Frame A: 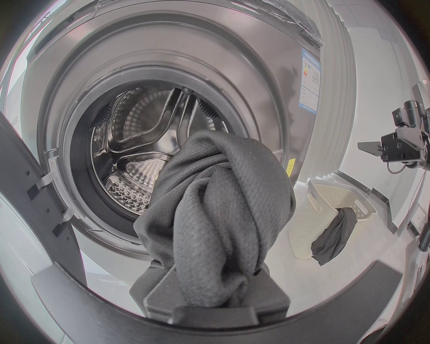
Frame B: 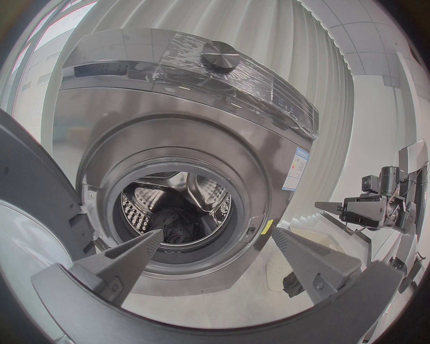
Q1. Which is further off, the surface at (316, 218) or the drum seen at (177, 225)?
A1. The surface at (316, 218), I'd say.

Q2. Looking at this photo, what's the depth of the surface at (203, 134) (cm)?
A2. The surface at (203, 134) sits about 17.8 centimetres away.

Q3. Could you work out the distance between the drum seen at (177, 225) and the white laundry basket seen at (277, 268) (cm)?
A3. I'd say 59.1 centimetres.

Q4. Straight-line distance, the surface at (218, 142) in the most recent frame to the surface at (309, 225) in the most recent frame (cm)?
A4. I get 181.0 centimetres.

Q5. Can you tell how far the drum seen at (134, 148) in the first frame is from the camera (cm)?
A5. Roughly 37.7 centimetres from the viewpoint.

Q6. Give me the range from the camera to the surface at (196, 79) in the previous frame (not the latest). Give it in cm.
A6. Estimated at 10.7 centimetres.

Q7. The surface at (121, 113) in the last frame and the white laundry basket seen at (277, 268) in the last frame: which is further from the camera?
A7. It would be the white laundry basket seen at (277, 268) in the last frame.

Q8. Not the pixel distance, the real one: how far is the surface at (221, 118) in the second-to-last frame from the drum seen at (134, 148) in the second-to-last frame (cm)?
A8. My estimate is 38.8 centimetres.

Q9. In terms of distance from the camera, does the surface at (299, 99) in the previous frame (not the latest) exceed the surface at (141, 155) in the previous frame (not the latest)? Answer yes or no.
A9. no

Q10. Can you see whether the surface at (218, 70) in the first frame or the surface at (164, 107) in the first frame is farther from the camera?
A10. The surface at (164, 107) in the first frame lies farther out.

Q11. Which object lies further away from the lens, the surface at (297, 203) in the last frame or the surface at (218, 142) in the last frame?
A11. The surface at (297, 203) in the last frame is further away.

